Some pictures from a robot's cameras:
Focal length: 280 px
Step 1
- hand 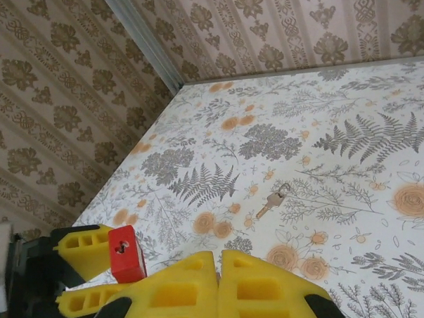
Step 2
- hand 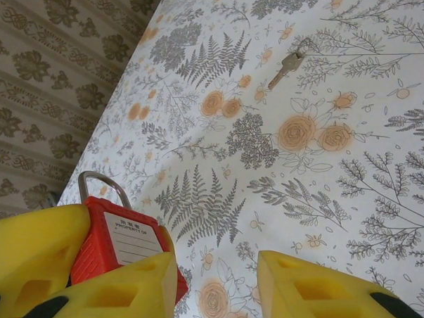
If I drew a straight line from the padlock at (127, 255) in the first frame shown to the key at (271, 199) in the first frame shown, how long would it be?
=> 257 millimetres.
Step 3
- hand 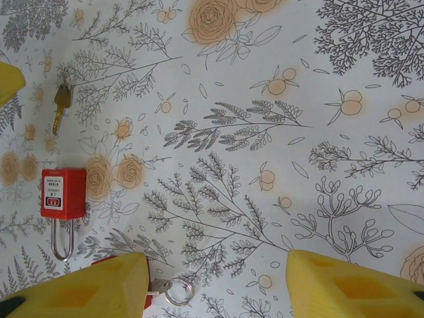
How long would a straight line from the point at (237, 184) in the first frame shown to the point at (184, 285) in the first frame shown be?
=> 406 millimetres.
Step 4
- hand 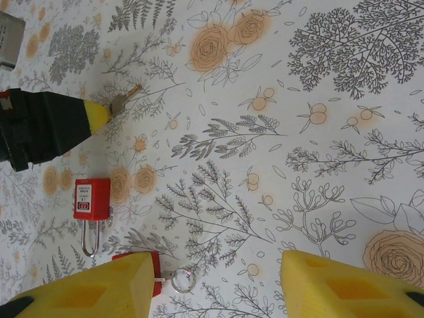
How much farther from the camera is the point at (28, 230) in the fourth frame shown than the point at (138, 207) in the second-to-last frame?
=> 173 millimetres.
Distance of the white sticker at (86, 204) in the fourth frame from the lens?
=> 300 millimetres.
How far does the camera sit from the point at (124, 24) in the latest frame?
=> 324 millimetres.
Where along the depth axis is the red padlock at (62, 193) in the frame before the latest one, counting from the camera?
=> 246 millimetres.
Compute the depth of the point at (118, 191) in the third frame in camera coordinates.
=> 243 millimetres.
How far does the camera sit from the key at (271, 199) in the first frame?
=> 414 millimetres.
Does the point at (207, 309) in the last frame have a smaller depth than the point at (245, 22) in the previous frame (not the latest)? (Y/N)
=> N.
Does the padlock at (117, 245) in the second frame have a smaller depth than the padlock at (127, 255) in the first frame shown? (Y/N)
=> Y.
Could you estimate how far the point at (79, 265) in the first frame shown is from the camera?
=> 238 millimetres.
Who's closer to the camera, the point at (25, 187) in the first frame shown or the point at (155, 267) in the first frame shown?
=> The point at (155, 267) in the first frame shown.
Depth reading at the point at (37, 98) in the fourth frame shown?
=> 243 millimetres.
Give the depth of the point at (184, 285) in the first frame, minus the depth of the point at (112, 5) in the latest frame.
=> -270 millimetres.
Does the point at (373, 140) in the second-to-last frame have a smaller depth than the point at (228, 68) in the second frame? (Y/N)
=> Y.
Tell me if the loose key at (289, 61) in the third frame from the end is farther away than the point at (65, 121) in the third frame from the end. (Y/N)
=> N.
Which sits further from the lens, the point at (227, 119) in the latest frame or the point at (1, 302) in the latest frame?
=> The point at (1, 302) in the latest frame.
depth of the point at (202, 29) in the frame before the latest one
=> 210 millimetres.
